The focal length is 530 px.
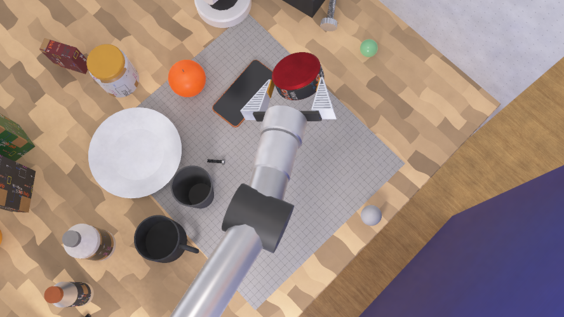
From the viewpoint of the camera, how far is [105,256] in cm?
107.0

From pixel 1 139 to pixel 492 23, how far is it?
0.98 metres

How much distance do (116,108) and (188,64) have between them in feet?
0.66

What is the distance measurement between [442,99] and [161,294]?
73.4cm

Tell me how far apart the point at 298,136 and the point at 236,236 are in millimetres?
188

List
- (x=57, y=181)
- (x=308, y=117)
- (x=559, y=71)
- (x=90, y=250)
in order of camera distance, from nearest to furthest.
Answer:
(x=308, y=117) < (x=90, y=250) < (x=57, y=181) < (x=559, y=71)

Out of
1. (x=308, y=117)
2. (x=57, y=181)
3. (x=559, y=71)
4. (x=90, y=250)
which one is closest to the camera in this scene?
(x=308, y=117)

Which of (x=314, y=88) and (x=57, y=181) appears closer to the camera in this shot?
(x=314, y=88)

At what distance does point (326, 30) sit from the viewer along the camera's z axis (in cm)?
120.8

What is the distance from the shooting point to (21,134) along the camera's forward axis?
3.674 feet

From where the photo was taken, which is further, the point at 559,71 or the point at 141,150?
the point at 559,71

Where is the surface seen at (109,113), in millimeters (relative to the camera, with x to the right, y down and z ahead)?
(-385, -101, 1175)

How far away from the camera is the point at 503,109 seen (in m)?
2.12

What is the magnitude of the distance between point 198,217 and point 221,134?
187 millimetres

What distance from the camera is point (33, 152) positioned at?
1.16 m

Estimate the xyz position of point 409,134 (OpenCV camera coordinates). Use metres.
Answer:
(0.280, -0.053, 1.149)

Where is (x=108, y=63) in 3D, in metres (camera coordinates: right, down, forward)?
(-0.357, -0.195, 1.083)

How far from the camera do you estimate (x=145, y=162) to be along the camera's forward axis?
1.14 metres

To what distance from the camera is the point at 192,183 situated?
43.76 inches

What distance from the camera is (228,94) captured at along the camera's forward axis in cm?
116.9

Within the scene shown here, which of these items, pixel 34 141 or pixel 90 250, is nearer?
pixel 90 250

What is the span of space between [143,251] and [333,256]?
38.7cm

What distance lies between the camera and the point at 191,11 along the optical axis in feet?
4.04
